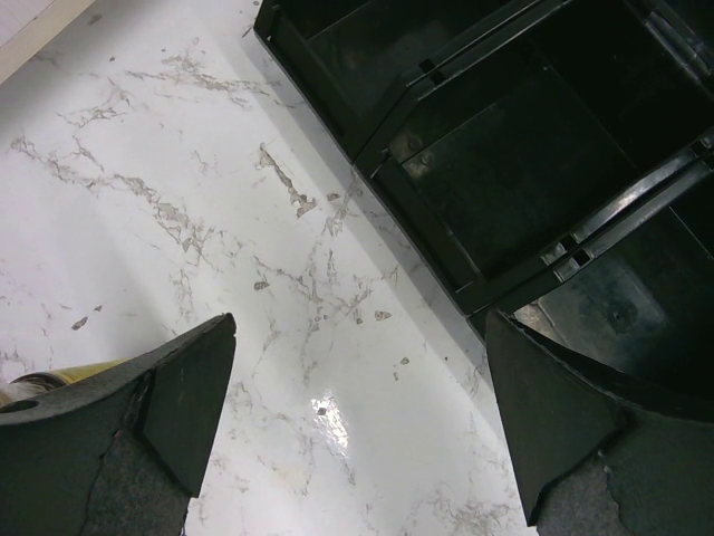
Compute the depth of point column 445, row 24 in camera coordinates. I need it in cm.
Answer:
Approximately 33.0 cm.
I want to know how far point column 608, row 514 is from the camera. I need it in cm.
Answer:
Approximately 7.6 cm.
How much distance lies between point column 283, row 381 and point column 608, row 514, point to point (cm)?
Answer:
Approximately 23.7 cm.
